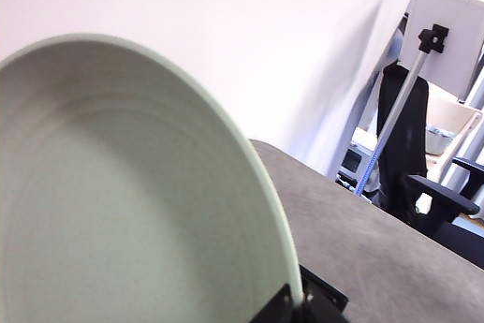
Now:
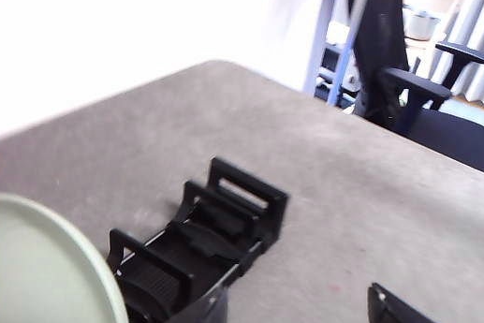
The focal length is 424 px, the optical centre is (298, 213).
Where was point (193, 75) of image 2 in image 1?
hidden
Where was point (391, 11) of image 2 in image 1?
[418, 122]
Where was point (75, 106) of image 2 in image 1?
hidden
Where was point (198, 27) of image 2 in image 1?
[244, 105]
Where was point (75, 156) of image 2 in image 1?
hidden
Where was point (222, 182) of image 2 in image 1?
hidden
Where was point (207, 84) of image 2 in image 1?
hidden
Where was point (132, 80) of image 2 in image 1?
hidden
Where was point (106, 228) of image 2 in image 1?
hidden
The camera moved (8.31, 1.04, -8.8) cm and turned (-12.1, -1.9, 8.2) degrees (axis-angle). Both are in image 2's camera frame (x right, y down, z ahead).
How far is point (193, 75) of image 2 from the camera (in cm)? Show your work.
Match in image 1: hidden, so can't triangulate
Depth by eye ≈ 89.1 cm
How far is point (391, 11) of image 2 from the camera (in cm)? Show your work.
Match in image 1: (418, 122)
Lens distortion: small
Corrected for the turn = (418, 122) rotated by (12.1, 1.9, -8.2) degrees = (421, 2)
Disparity in x = 421 − 391 = 30 px
Pixels from centre = 421 − 298 = 123 px
Depth = (focal length × move right − pixels from centre × move ahead) / disparity = (424 × 8.31 − 123 × (-8.8)) / 30 = (3523.44 − (-1082.4)) / 30 = 4605.84 / 30 = 153.5 cm
